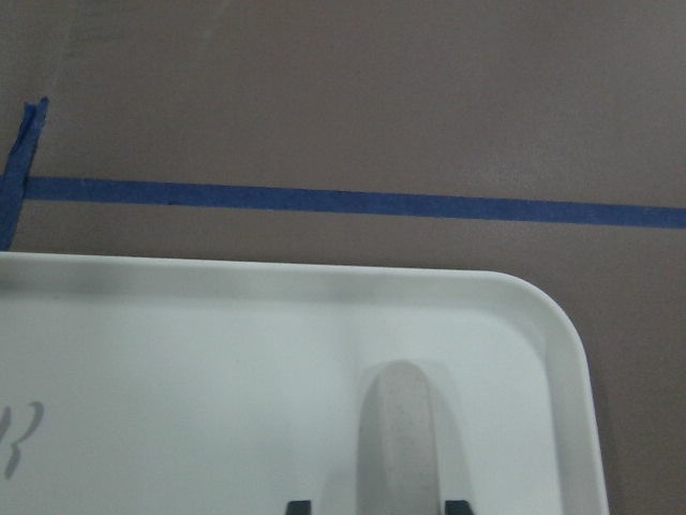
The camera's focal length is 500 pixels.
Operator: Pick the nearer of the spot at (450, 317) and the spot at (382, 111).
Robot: The spot at (450, 317).
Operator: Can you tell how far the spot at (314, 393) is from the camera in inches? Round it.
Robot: ~7 inches.
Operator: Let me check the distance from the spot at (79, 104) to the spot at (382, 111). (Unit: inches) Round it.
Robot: ~5 inches.
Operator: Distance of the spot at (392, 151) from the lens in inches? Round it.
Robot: ~8 inches.
